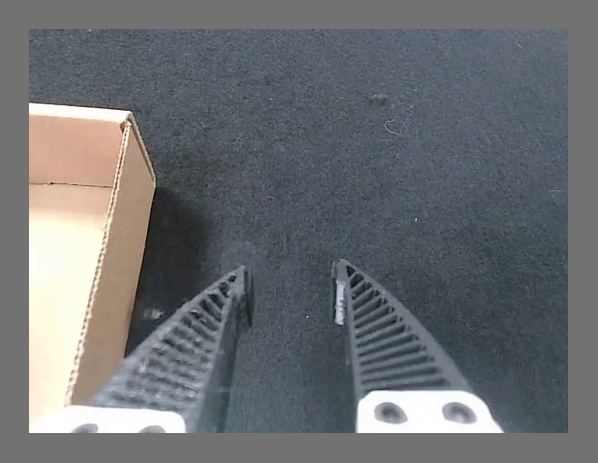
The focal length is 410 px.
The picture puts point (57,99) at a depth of 9.1 inches.
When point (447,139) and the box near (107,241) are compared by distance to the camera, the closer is the box near (107,241).
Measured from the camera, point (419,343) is 3.8 inches away.
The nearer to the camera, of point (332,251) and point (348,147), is point (332,251).
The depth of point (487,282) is 8.0 inches.
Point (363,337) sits 4.0 inches from the camera.
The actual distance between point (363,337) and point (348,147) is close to 6.0 inches.
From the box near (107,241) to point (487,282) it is 6.7 inches.
